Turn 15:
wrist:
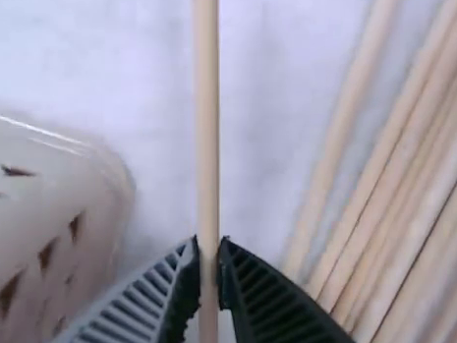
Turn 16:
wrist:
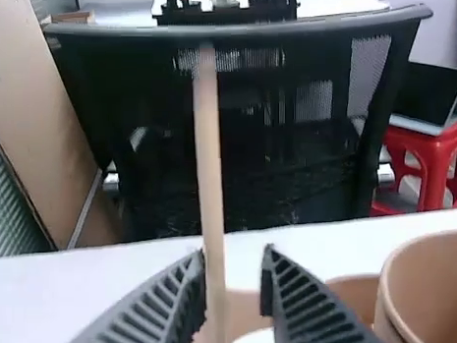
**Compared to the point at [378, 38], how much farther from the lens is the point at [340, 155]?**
Around 18.0 cm.

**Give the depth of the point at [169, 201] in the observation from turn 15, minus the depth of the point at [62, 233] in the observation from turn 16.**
-103.2 cm.

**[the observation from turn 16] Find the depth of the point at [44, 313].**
Around 39.6 cm.

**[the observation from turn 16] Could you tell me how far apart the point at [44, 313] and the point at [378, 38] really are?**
Around 48.1 cm.

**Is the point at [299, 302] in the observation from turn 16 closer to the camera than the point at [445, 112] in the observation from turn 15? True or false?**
True.

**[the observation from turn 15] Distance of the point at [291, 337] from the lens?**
Around 9.3 cm.

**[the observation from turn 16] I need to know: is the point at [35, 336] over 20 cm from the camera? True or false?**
True.

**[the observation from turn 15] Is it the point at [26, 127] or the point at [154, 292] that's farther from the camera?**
The point at [26, 127].

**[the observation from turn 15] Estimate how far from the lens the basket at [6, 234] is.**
Around 9.7 cm.

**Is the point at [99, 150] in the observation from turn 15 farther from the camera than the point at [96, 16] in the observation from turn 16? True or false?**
False.

